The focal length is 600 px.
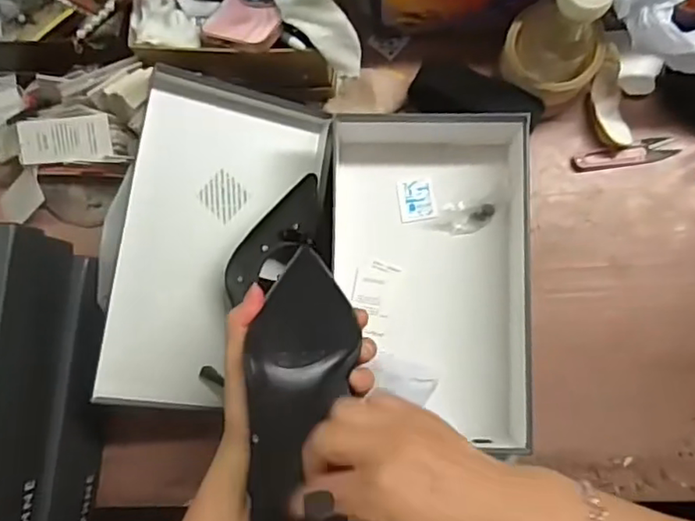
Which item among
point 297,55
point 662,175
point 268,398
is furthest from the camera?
point 662,175

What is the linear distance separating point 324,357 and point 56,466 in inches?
11.95

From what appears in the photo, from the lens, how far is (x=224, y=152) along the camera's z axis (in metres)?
0.587

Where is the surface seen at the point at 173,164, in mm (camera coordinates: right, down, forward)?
(-163, -89, 559)

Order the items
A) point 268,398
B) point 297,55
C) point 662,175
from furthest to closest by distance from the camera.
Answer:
point 662,175
point 297,55
point 268,398

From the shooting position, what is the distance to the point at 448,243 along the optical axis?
0.612 m

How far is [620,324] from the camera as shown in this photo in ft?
1.940

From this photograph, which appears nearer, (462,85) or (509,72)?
(509,72)

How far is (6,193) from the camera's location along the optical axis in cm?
64.2

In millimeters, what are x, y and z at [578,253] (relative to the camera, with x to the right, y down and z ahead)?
(229, -7, 608)

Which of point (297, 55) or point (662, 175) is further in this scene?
point (662, 175)

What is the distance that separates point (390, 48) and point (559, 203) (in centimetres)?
23.9

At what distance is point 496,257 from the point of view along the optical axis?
2.001 ft

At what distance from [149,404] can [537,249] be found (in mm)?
401

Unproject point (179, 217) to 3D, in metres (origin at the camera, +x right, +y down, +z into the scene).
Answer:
(-0.158, -0.040, 0.563)

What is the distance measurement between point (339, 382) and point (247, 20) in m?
0.341

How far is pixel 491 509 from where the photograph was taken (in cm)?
31.7

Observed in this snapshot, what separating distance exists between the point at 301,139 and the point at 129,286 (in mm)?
227

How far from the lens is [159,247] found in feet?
1.809

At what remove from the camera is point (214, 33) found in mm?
536

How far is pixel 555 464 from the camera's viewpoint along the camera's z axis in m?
0.586

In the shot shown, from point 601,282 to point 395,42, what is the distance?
12.74 inches

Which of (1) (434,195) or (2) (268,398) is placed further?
(1) (434,195)
